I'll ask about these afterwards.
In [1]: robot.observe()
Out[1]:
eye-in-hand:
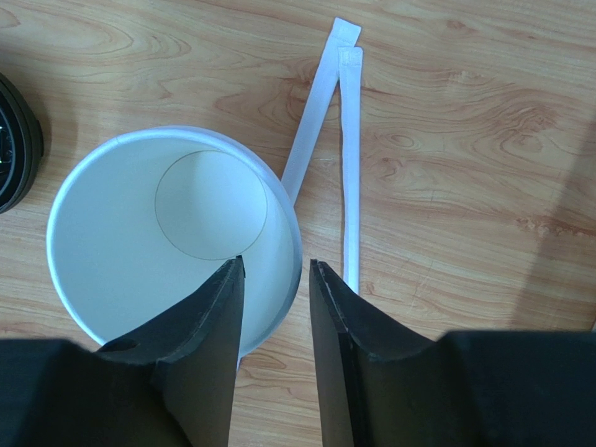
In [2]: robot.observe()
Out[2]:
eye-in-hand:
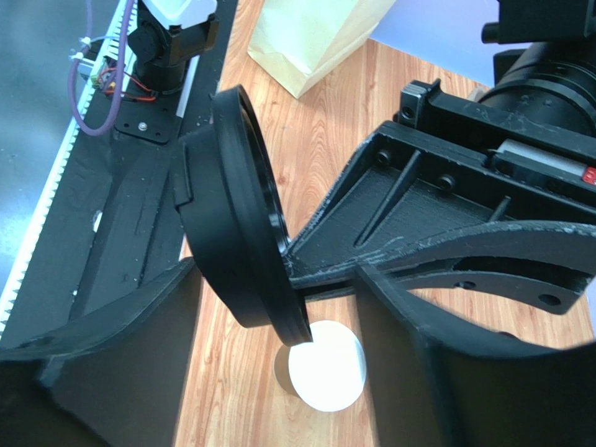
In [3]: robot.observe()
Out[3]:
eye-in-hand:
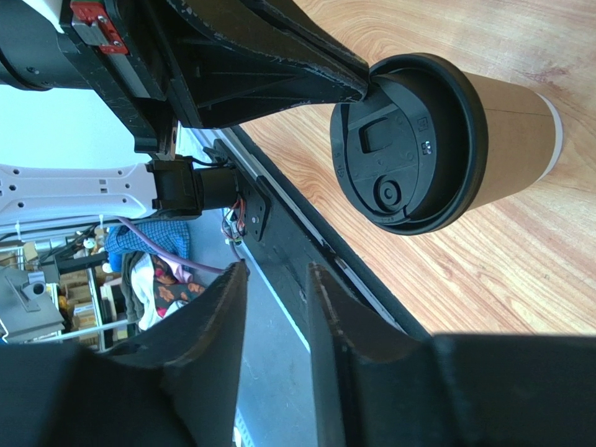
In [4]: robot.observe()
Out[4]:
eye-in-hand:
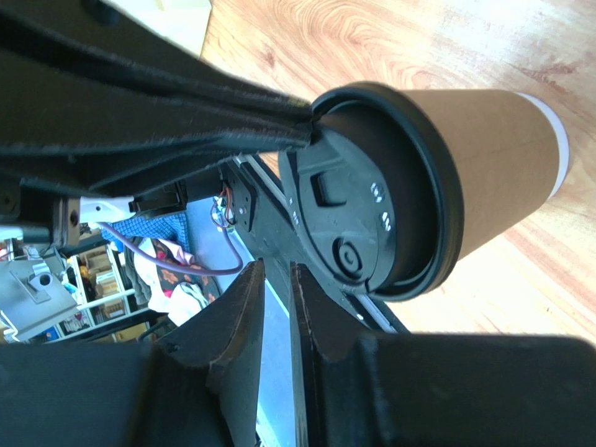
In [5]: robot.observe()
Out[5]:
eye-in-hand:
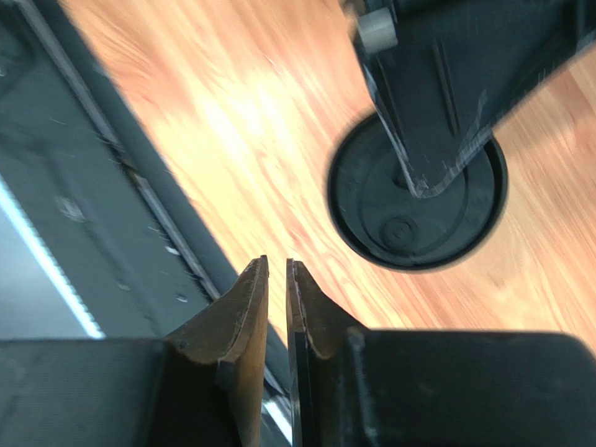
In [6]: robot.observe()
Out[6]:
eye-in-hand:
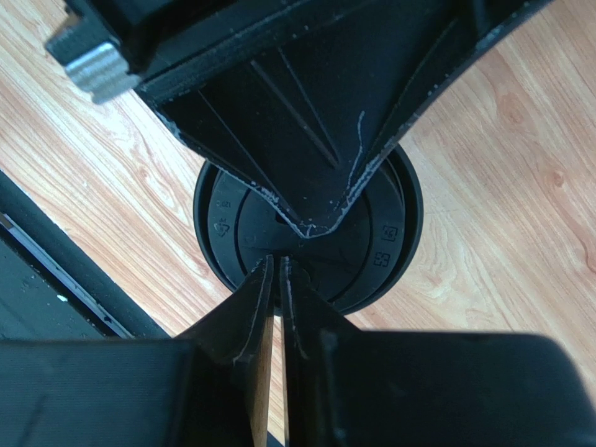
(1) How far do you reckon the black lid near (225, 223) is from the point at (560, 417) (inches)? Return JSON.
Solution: {"estimate_in": 4.9}
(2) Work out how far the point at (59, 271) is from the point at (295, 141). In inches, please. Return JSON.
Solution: {"estimate_in": 10.0}
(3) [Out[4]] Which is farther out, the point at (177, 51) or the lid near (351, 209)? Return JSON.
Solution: {"estimate": "lid near (351, 209)"}
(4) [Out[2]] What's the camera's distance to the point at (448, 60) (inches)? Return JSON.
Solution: {"estimate_in": 33.2}
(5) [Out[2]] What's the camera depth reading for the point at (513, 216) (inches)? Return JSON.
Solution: {"estimate_in": 6.3}
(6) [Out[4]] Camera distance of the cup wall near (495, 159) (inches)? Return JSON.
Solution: {"estimate_in": 5.7}
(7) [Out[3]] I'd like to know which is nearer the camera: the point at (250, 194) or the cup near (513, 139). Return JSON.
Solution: {"estimate": "cup near (513, 139)"}
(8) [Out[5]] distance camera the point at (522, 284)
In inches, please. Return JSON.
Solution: {"estimate_in": 11.5}
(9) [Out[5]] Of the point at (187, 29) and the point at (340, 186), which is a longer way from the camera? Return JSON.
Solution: {"estimate": "point at (187, 29)"}
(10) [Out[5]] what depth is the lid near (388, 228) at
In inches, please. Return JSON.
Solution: {"estimate_in": 7.9}
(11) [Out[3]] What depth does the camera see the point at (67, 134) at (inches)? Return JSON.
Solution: {"estimate_in": 28.0}
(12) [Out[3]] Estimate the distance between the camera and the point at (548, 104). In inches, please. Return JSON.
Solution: {"estimate_in": 8.9}
